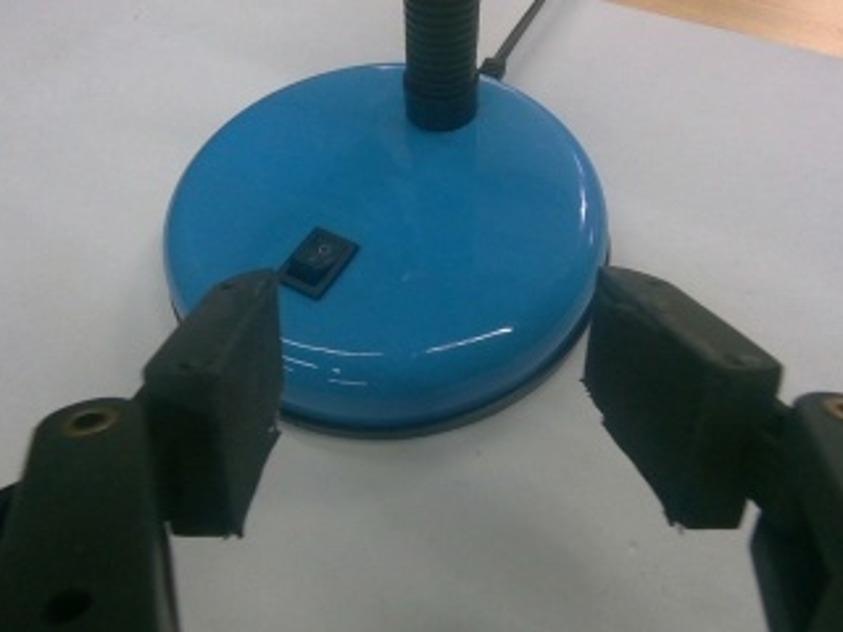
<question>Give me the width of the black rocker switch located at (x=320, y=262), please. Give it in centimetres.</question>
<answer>1.4 centimetres</answer>
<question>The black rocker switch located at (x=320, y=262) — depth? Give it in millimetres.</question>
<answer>158 millimetres</answer>
